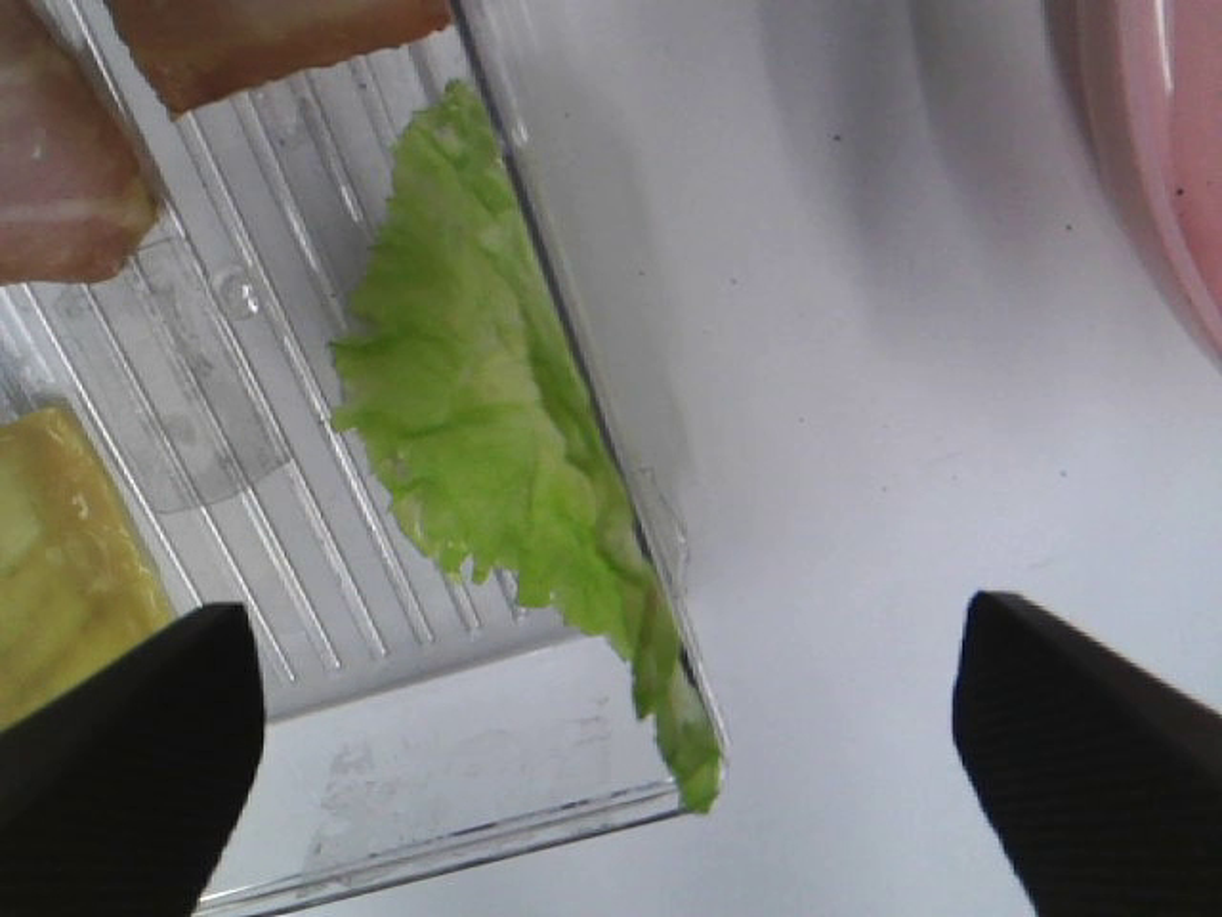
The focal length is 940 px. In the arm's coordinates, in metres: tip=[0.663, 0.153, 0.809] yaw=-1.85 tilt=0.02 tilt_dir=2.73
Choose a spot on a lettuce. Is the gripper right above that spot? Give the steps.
Lettuce: at (468, 405)
Spot straight below the gripper: (603, 429)
Gap right in the image ≈ -0.025 m
Gap up in the image ≈ 0.011 m
Image right, in the arm's axes = (cos(yaw), sin(yaw)) = (cos(-1.85), sin(-1.85)) = (-0.276, -0.961)
Image up, in the arm's axes = (-sin(yaw), cos(yaw)) = (0.961, -0.276)
Move = gap right × image right + gap up × image up = -0.025 × (-0.276, -0.961) + 0.011 × (0.961, -0.276) = (0.017, 0.021) m
New position = tip + move = (0.663, 0.153) + (0.017, 0.021) = (0.680, 0.174) m
Distance to move = √(0.017² + 0.021²) = 0.027 m
Lined up (within 0.02 m)? 0.027 ≥ 0.02, so no
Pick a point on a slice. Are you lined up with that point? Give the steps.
Slice: at (83, 597)
Spot straight below the gripper: (603, 429)
Gap right in the image ≈ -0.104 m
Gap up in the image ≈ -0.033 m
Image right, in the arm's axes = (cos(yaw), sin(yaw)) = (cos(-1.85), sin(-1.85)) = (-0.276, -0.961)
Image up, in the arm's axes = (-sin(yaw), cos(yaw)) = (0.961, -0.276)
Move = gap right × image right + gap up × image up = -0.104 × (-0.276, -0.961) + (-0.033) × (0.961, -0.276) = (-0.003, 0.109) m
New position = tip + move = (0.663, 0.153) + (-0.003, 0.109) = (0.660, 0.262) m
Distance to move = √((-0.003)² + 0.109²) = 0.109 m
Lined up (within 0.02 m)? 0.109 ≥ 0.02, so no
